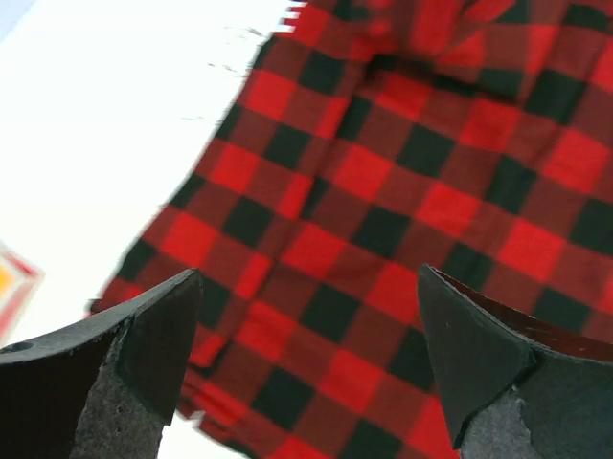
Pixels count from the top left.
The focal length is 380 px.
Query: Depth-wise, the spot at pixel column 483, row 32 or the spot at pixel column 240, row 14: which comes first?
A. the spot at pixel column 483, row 32 B. the spot at pixel column 240, row 14
Result: A
Query: So how far away from us is the spot at pixel column 283, row 339 in this picture?
A. 31 cm B. 44 cm
Result: A
Query: distance camera the spot at pixel column 232, row 373
A. 31 cm B. 17 cm
Result: A
Query: Please report the distance between the lens and the spot at pixel column 403, row 101.
A. 19 cm B. 11 cm C. 6 cm D. 33 cm
Result: D
Query: Please compute the straight-line distance between the spot at pixel column 483, row 32 and the spot at pixel column 404, row 168.
A. 13 cm B. 8 cm
Result: A
